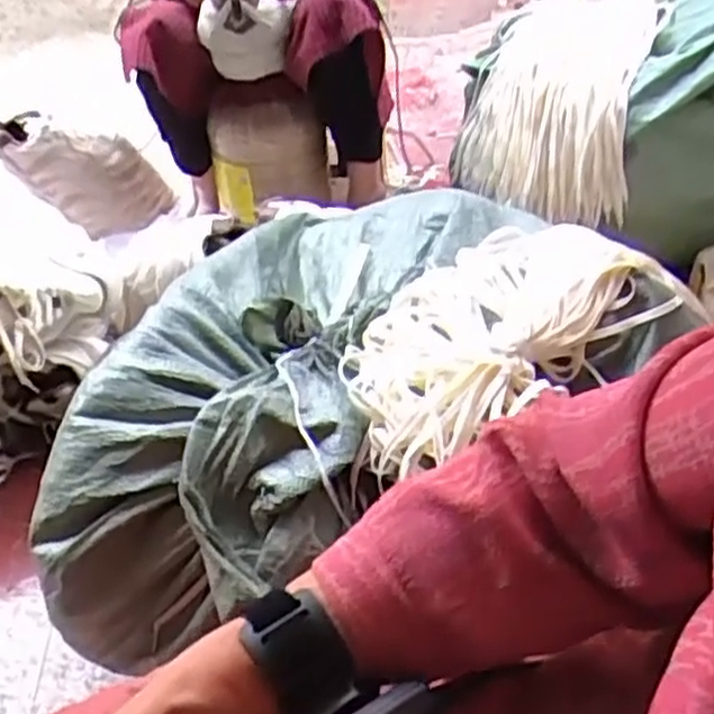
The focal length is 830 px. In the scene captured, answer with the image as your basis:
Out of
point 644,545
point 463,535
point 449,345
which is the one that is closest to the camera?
point 644,545

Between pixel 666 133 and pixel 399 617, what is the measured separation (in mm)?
1087

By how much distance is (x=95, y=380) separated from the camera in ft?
2.61

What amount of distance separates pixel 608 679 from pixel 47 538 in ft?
1.81

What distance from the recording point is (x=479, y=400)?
703 mm

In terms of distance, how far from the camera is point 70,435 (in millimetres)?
778

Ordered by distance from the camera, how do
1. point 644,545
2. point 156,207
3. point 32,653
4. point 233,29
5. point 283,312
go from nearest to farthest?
point 644,545
point 283,312
point 32,653
point 233,29
point 156,207

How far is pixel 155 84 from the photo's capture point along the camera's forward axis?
4.384ft

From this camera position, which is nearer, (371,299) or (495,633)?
(495,633)

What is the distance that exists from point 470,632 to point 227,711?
10.8cm

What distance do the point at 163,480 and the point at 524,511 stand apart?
469 millimetres

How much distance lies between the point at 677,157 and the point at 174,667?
114.1cm

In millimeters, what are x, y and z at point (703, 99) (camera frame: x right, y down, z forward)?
(513, -381, 1231)

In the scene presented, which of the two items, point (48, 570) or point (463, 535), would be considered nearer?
point (463, 535)

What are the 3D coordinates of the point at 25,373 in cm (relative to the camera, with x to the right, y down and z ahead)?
(-41.7, 2.1, 105.6)

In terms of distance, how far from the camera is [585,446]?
1.150 feet

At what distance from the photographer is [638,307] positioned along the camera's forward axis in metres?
0.80

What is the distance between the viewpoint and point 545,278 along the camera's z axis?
780 millimetres

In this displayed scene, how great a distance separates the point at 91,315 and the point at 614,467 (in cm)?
90.0

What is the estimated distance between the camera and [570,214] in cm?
131.5

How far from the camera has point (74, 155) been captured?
5.177 ft

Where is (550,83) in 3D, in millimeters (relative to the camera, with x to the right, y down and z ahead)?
(312, -440, 1343)

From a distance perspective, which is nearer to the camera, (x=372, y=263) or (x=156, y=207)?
(x=372, y=263)
